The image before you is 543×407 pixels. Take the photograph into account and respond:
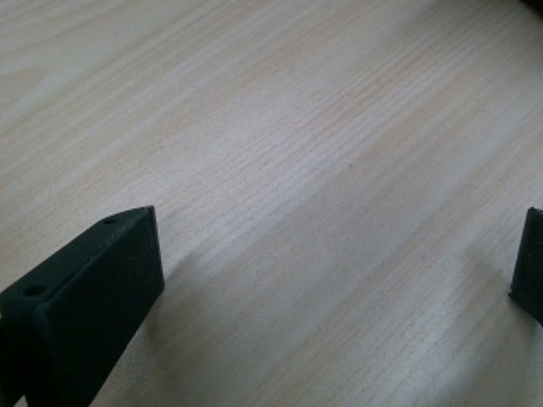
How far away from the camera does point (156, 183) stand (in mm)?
117

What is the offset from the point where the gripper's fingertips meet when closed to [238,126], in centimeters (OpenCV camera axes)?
(-3.0, -3.3, 1.1)

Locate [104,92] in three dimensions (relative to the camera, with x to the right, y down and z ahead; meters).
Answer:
(-0.058, -0.039, 0.135)

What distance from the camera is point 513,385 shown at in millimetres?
83

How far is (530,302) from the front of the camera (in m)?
0.081

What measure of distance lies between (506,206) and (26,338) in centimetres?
11.7

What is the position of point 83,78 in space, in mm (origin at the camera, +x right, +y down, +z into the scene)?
(-67, -45, 139)

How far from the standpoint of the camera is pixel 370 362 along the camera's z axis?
0.292ft

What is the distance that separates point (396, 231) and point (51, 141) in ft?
0.374

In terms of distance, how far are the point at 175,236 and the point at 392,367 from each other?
0.068 meters

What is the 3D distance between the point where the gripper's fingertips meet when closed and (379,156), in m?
0.027

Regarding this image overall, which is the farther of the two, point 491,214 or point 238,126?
point 238,126

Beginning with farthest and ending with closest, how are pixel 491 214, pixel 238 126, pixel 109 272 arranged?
pixel 238 126 > pixel 491 214 > pixel 109 272

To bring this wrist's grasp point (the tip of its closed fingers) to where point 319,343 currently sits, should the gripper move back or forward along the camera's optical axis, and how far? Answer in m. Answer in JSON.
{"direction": "back", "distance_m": 0.020}

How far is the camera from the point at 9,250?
4.38 inches

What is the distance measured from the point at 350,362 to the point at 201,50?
0.119 metres

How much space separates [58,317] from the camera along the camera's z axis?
0.059 m

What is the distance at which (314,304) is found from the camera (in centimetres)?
9.6

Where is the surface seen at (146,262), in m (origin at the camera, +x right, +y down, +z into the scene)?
(-0.027, 0.013, 0.082)

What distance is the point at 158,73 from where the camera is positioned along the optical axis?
0.137m

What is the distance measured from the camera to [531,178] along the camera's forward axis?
0.348ft

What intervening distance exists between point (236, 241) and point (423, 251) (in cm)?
5.3

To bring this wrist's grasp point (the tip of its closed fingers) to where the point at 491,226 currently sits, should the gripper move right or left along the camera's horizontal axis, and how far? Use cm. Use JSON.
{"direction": "right", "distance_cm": 4.4}

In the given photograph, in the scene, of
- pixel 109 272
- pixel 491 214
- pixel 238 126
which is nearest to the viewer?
pixel 109 272

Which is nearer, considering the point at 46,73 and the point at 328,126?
the point at 328,126

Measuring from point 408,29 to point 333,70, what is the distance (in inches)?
1.44
